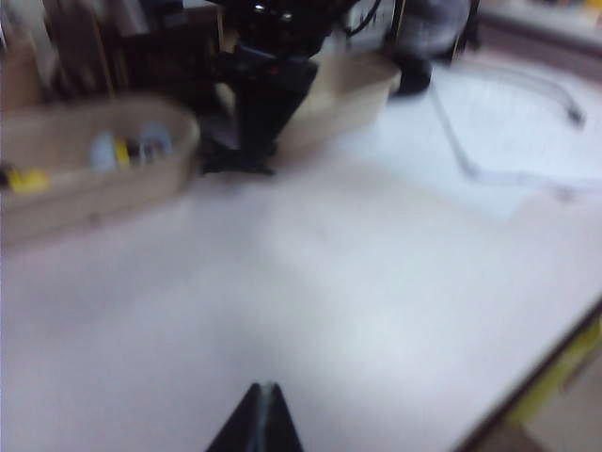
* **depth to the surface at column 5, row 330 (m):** 0.242
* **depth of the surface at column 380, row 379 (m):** 0.229
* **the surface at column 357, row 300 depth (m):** 0.270
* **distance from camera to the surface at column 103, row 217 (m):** 0.315
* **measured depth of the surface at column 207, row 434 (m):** 0.203
